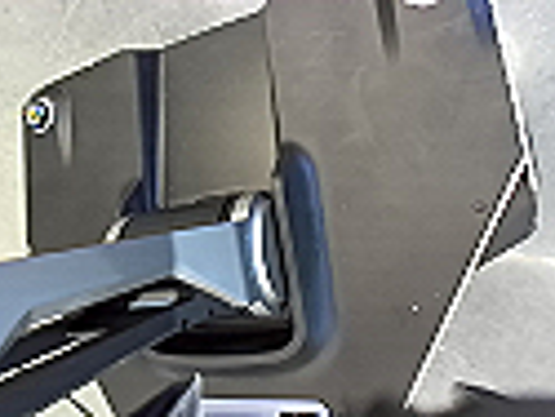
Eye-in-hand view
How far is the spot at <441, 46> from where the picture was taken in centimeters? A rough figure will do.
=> 39 centimetres
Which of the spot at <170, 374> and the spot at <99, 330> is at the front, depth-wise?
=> the spot at <99, 330>
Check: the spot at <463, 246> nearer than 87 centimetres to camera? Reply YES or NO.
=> YES
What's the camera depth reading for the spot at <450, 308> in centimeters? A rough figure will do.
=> 36 centimetres
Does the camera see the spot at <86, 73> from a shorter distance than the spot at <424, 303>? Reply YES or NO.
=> NO
